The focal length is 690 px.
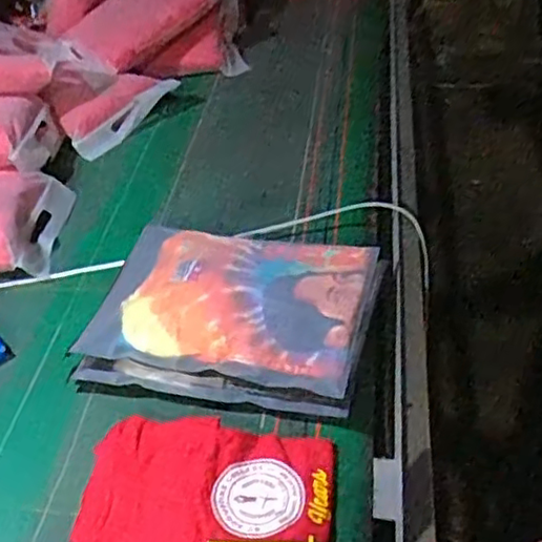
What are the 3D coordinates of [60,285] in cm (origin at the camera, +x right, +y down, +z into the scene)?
(-30.3, 2.0, 98.2)

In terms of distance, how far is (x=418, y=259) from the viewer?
103.3cm

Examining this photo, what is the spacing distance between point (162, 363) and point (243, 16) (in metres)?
1.206

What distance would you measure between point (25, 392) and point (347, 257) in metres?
0.445

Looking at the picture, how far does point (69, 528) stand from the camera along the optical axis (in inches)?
26.99

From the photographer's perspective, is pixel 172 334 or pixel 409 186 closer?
pixel 172 334

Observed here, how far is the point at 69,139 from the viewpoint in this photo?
128.1 centimetres

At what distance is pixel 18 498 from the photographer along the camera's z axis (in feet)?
2.395

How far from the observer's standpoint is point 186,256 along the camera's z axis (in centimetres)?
90.9

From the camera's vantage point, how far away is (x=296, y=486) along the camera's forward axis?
2.287ft

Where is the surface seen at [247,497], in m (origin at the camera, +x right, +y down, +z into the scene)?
(-0.024, 0.231, 0.694)

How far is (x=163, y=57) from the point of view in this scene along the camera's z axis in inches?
55.03

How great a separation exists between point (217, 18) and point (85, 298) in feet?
2.487

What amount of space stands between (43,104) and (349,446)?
86.2 cm

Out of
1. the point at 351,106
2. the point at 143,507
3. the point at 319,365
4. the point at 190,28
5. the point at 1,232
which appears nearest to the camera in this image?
the point at 143,507

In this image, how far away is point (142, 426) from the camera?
2.474 ft

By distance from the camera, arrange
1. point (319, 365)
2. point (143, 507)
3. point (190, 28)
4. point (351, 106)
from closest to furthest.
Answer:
point (143, 507) < point (319, 365) < point (351, 106) < point (190, 28)

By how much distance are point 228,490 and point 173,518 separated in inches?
2.50

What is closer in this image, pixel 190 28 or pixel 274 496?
pixel 274 496

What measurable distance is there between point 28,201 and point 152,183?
1.004ft

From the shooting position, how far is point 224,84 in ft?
4.844

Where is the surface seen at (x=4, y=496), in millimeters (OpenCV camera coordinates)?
(-294, 249, 738)
